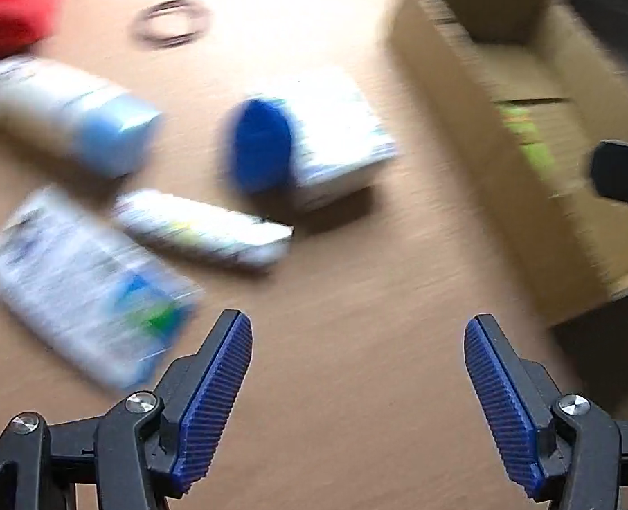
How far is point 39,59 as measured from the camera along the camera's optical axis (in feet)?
0.770

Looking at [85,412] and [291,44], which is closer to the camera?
[85,412]

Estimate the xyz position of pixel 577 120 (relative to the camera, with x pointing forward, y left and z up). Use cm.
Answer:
(31.1, -23.3, 11.6)

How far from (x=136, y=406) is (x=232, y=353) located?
0.034m

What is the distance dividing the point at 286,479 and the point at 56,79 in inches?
9.62

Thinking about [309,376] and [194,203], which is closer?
[309,376]

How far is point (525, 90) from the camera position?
30.9 centimetres

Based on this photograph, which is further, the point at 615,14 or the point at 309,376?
the point at 615,14

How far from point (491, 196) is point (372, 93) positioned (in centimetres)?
10.9

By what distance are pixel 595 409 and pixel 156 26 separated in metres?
0.328

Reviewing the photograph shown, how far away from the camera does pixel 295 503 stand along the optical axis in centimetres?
17.0

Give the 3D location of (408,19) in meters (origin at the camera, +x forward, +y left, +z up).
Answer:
(0.258, -0.064, 0.163)

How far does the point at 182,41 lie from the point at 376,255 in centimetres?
19.9

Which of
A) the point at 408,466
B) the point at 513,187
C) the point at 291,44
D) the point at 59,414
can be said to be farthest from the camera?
the point at 291,44

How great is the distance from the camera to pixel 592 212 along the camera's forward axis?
10.63 inches

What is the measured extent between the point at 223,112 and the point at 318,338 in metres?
0.145

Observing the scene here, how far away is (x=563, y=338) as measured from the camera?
0.229 metres

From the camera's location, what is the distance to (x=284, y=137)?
0.200 m

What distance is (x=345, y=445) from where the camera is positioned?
186 mm

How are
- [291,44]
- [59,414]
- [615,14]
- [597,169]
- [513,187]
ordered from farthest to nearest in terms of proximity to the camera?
[615,14] → [291,44] → [513,187] → [59,414] → [597,169]

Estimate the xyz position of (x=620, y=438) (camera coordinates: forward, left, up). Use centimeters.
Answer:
(5.9, -5.6, -3.7)

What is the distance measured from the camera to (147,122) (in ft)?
0.675

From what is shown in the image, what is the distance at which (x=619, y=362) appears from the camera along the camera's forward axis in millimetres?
229
